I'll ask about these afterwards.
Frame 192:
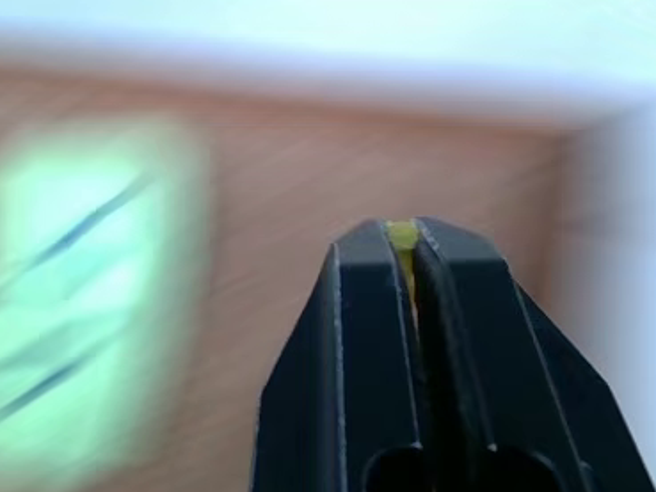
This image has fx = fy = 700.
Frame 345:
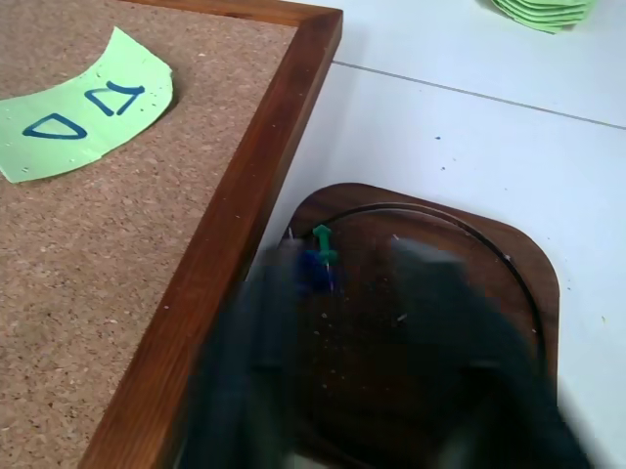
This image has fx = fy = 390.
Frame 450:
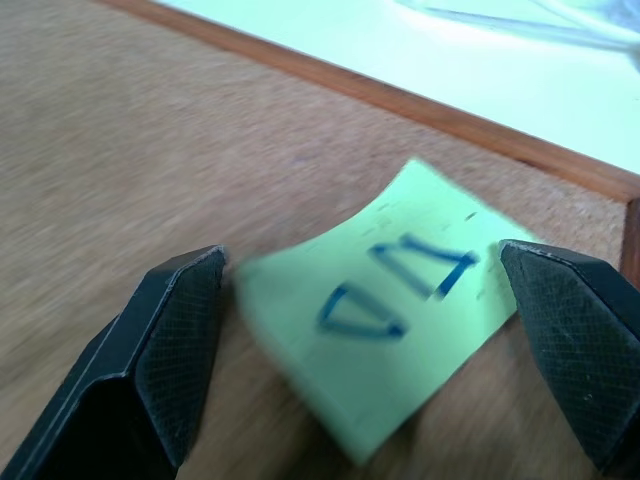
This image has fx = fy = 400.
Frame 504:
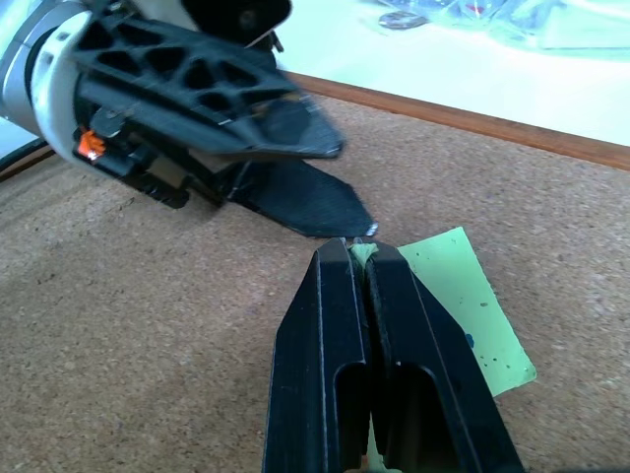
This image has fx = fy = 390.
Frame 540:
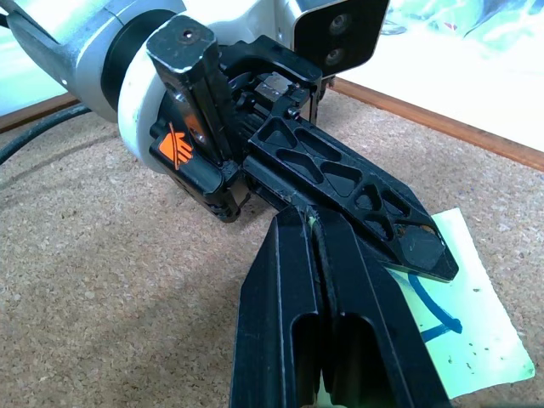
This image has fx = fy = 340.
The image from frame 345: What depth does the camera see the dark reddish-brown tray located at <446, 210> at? Around 14.4 cm
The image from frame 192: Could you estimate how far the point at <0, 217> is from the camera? Around 19.5 cm
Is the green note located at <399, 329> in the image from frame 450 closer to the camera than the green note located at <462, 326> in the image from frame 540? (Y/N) Y
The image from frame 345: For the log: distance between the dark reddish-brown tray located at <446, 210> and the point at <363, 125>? Around 5.9 cm
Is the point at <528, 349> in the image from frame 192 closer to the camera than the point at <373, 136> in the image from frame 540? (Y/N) Y
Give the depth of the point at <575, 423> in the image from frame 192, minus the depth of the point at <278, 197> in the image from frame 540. -5.0 cm
